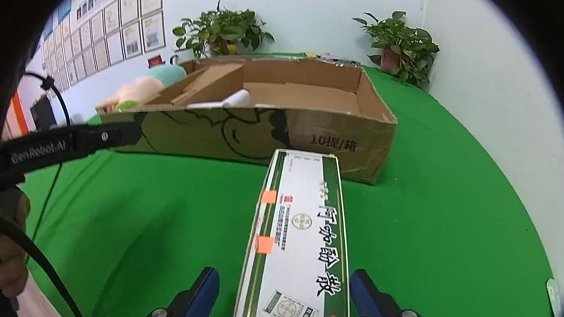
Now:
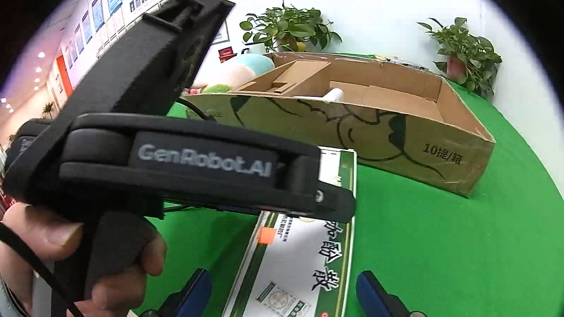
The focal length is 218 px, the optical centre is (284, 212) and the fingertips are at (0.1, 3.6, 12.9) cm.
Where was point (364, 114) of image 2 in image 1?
[243, 114]
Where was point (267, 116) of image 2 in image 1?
[165, 130]
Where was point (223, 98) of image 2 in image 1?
[128, 115]
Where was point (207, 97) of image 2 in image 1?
[116, 115]
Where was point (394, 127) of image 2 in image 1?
[274, 122]
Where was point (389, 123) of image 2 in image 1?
[269, 119]
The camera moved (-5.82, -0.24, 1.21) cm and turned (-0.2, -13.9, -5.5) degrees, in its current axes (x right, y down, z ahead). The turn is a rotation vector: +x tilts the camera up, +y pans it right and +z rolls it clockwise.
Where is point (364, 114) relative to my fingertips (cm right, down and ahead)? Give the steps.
Match in image 1: (243, 114)
Lens distortion: too large to triangulate
Estimated depth: about 18.2 cm
Right of the camera: about 7.6 cm
Down from the camera: about -9.4 cm
Offset = (right, down, depth) - fingertips = (7.6, -9.4, 18.2) - (0.1, 3.6, 12.9) = (7.5, -13.0, 5.3) cm
Between the fingers? no
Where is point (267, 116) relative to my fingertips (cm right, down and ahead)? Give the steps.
Match in image 1: (165, 130)
Lens distortion: too large to triangulate
Estimated depth: about 23.2 cm
Right of the camera: about -1.9 cm
Down from the camera: about -11.0 cm
Offset = (right, down, depth) - fingertips = (-1.9, -11.0, 23.2) - (0.1, 3.6, 12.9) = (-2.0, -14.6, 10.3) cm
Between the fingers? no
